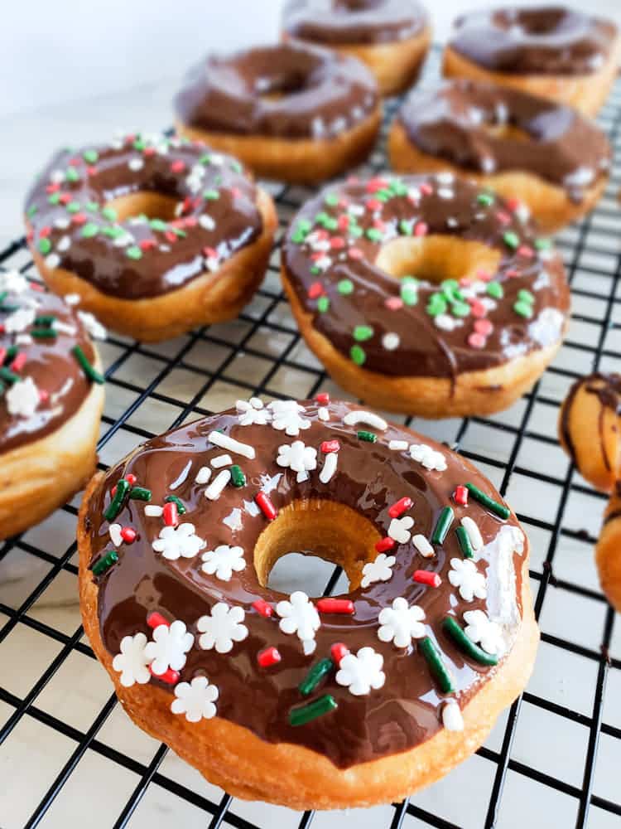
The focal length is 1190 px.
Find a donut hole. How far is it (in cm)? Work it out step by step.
Location: (317, 539)
Edge pixels: (254, 547), (378, 534)
Span in pixels = √((378 − 254)² + (547 − 534)²) = 125 px
Real span ≈ 2.2 cm
Distance = focal length × real span ÷ span in pixels = 1190 × 2.2 ÷ 125 = 20.9 cm
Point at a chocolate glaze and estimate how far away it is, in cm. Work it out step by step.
Location: (243, 528)
Edge pixels: (91, 505), (508, 647)
Span in pixels = √((508 − 91)² + (647 − 505)²) = 441 px
Real span ≈ 6.9 cm
Distance = focal length × real span ÷ span in pixels = 1190 × 6.9 ÷ 441 = 18.6 cm
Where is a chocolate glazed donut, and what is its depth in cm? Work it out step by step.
Location: (300, 650)
Edge pixels: (79, 527), (526, 673)
Span in pixels = √((526 − 79)² + (673 − 527)²) = 470 px
Real span ≈ 7.4 cm
Distance = focal length × real span ÷ span in pixels = 1190 × 7.4 ÷ 470 = 18.7 cm
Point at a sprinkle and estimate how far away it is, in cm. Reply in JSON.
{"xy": [436, 665], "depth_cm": 17.8}
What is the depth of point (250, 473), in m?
0.203
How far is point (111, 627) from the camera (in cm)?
18.4
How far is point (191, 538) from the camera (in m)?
0.191
